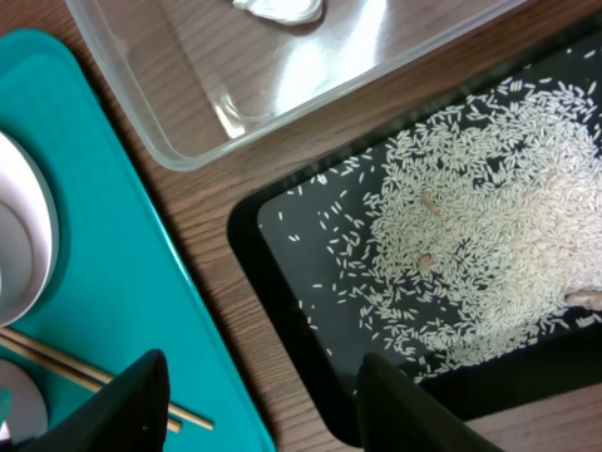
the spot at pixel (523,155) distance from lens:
263 millimeters.
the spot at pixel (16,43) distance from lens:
283 millimeters.
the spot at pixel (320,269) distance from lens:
295 millimeters.
